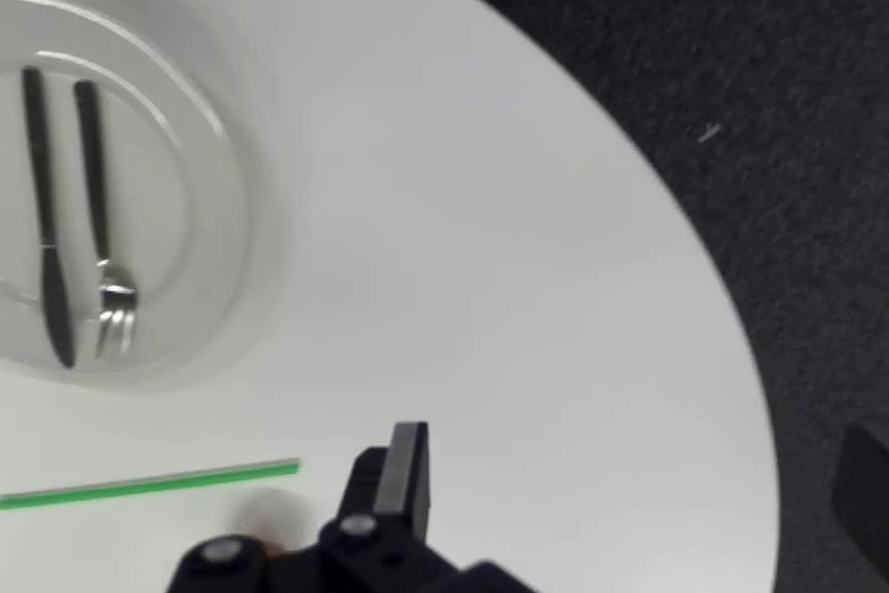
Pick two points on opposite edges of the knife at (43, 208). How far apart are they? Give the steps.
Actual span ~ 20.1 cm
Edges: (27, 66), (62, 365)
Span in the image = sqrt((62 - 27)**2 + (365 - 66)**2) = 301 px
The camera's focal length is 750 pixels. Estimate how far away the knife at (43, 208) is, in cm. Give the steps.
Distance = focal length * actual span / span in the image = 750 * 20.1 / 301 = 50.1 cm
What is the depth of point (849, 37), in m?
1.20
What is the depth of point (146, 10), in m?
0.48
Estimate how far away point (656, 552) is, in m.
0.66
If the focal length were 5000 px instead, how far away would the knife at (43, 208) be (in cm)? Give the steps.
Distance = focal length * actual span / span in the image = 5000 * 20.1 / 301 = 333.9 cm
